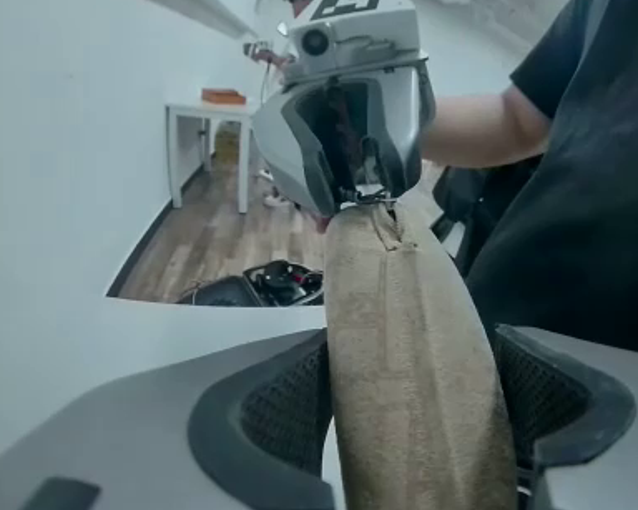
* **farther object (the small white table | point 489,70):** Point 489,70
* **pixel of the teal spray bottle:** No teal spray bottle in this image
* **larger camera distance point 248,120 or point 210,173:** Point 210,173
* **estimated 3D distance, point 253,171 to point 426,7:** 347 centimetres
